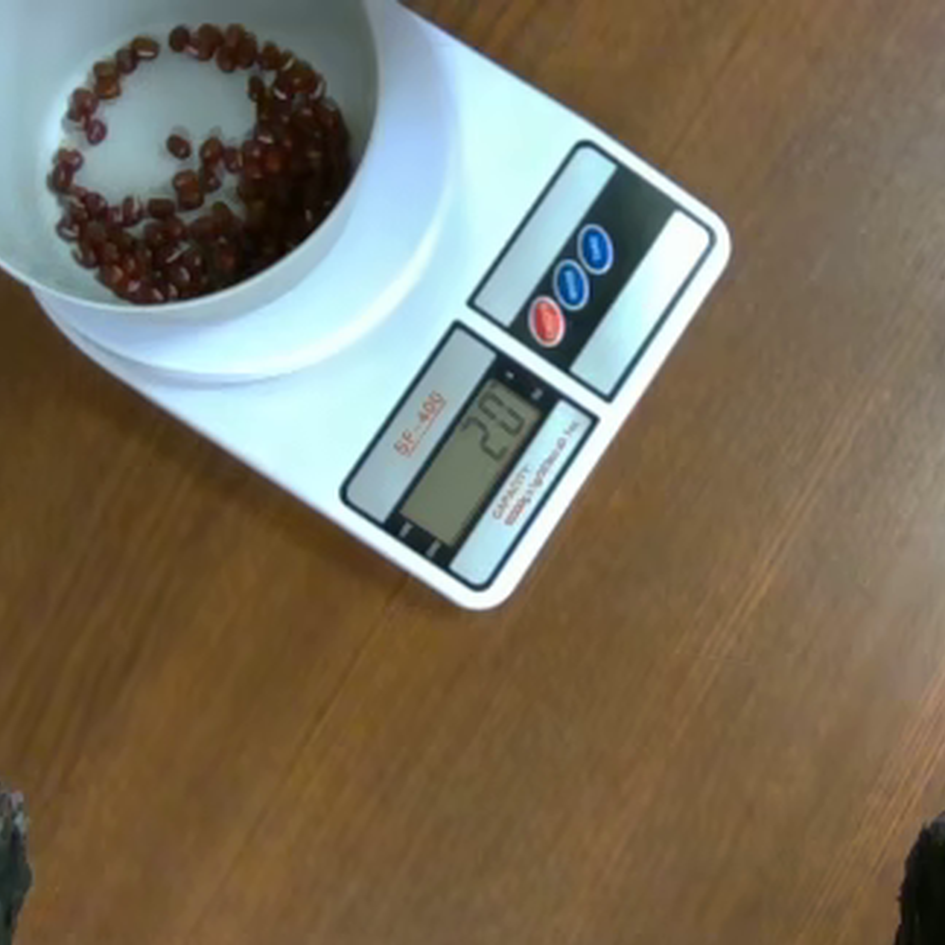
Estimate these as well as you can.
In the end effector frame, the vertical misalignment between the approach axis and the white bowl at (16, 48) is 8 centimeters up.
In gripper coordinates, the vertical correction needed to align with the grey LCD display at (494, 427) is 3 centimeters down.
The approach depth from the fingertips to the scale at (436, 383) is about 22 centimeters.
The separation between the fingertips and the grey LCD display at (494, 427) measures 21 centimeters.
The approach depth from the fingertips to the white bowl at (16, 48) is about 22 centimeters.
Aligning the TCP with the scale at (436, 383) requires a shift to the left.
